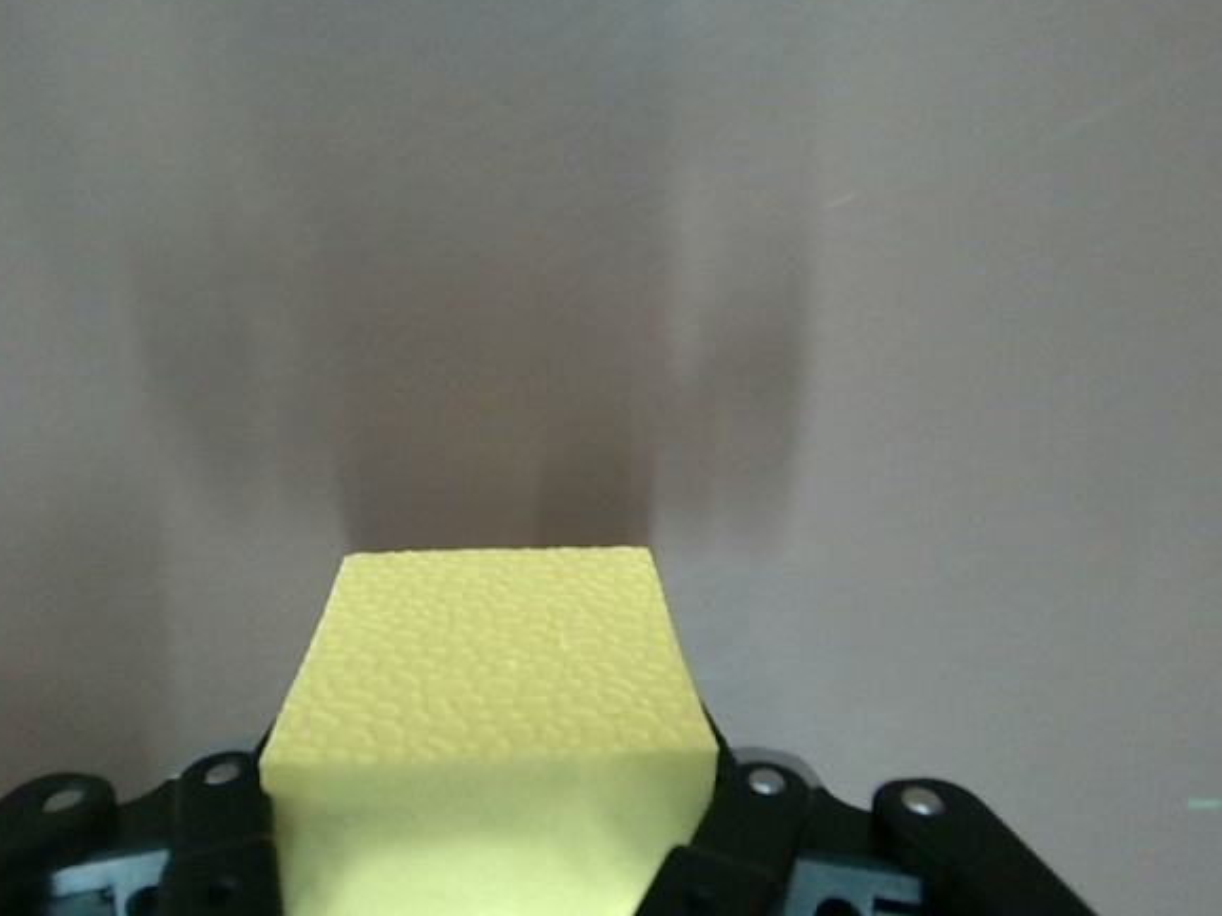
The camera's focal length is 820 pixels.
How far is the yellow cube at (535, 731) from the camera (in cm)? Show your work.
True size: about 6.1 cm
Edges: (271, 731), (714, 731)
Size in the image = 714 - 271 = 443 px
Distance from the camera = focal length * true size / size in the image = 820 * 6.1 / 443 = 11.3 cm
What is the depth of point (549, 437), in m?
0.184
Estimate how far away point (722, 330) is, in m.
0.177
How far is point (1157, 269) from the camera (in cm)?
17.0
